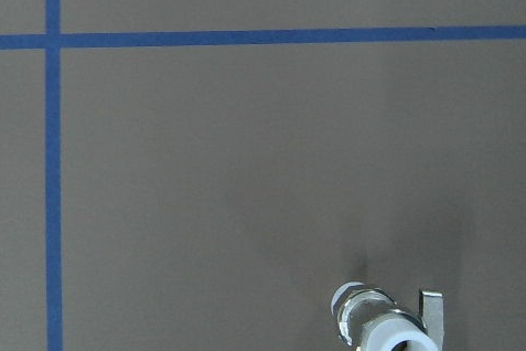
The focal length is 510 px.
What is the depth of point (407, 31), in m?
0.371
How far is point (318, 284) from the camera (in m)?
0.358
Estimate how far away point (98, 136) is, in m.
0.353
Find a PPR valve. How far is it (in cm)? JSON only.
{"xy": [396, 342], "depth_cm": 26.6}
